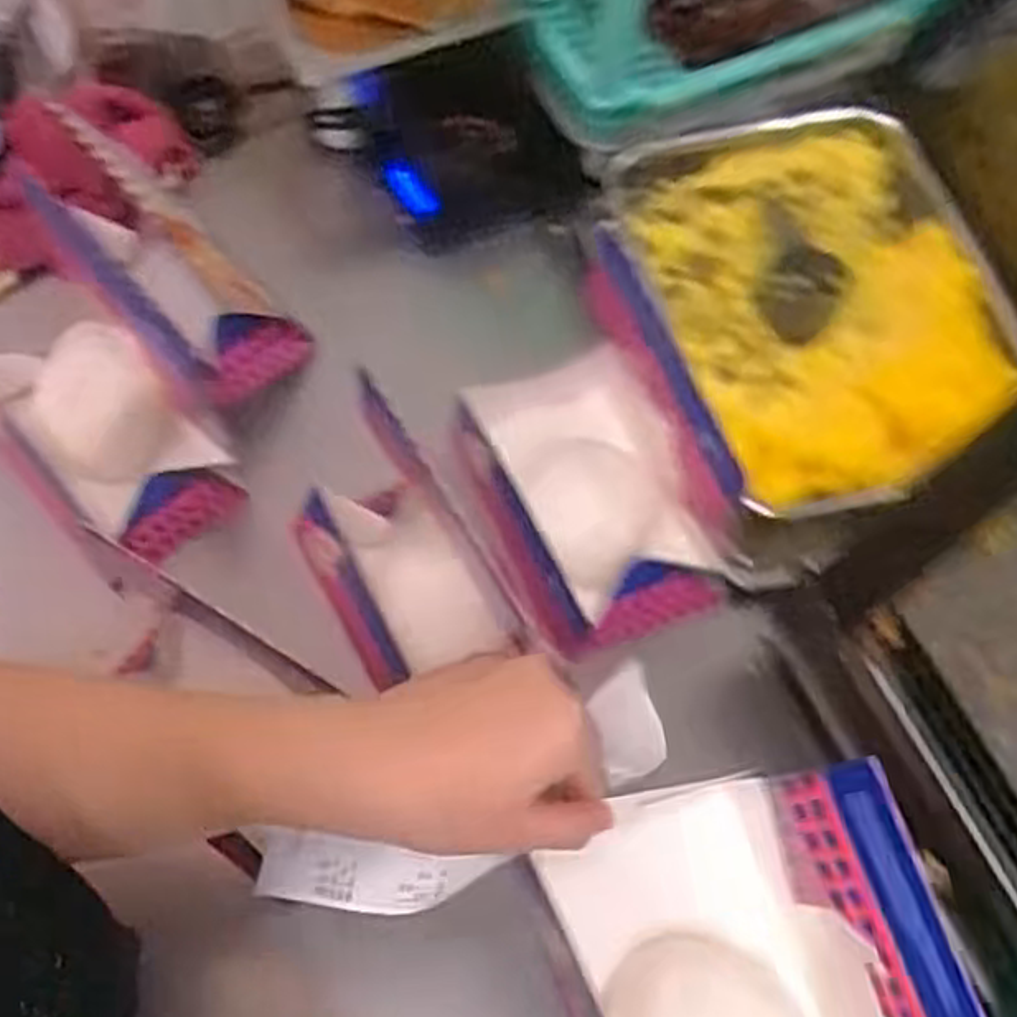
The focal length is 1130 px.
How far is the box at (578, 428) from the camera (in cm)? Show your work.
Opposite edges: (603, 233), (567, 656)
Actual span ≈ 25.8 cm
Apparent span = √((603 − 567)² + (656 − 233)²) = 425 px
Depth = focal length × actual span / apparent span = 1130 × 25.8 / 425 = 68.6 cm
